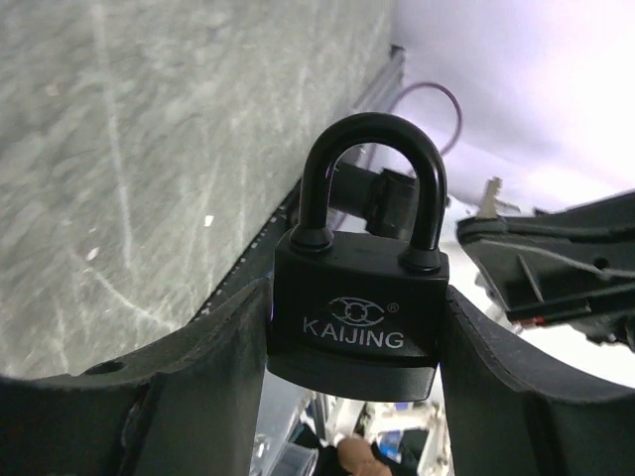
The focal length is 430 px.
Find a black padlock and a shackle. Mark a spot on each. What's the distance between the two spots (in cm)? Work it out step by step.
Black padlock: pixel (359, 283), depth ≈ 12.1 cm
Shackle: pixel (365, 128), depth ≈ 11.4 cm
Offset in the image plane ≈ 4.2 cm
Depth offset = 12.1 - 11.4 = 0.7 cm
Distance = √(offset in the image plane² + depth offset²) = √(4.2² + 0.7²) = 4.3 cm
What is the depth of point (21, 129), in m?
0.189
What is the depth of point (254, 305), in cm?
11.7
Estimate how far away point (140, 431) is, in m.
0.060
